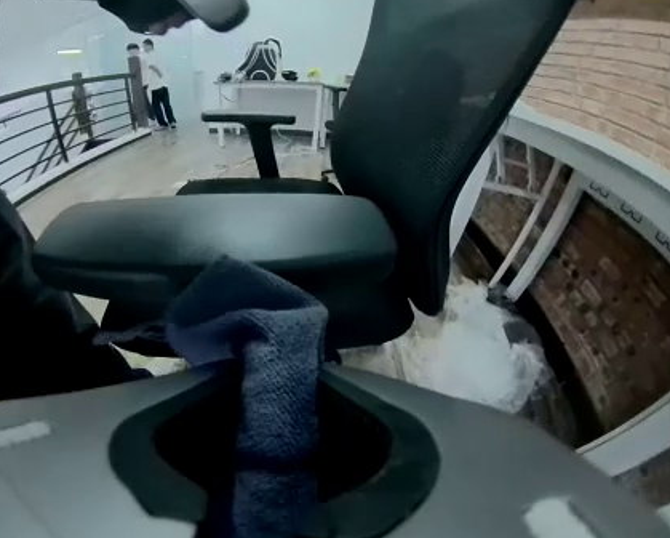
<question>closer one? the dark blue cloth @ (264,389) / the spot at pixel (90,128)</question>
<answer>The dark blue cloth @ (264,389).</answer>
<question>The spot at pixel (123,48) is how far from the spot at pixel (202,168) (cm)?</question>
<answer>282.6 cm.</answer>
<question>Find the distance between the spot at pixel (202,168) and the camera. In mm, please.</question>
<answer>1791 mm.</answer>
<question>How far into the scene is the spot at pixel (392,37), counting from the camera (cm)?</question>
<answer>36.1 cm.</answer>
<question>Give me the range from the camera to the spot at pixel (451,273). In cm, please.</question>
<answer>118.0 cm.</answer>
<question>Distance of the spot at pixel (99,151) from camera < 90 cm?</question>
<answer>No.</answer>
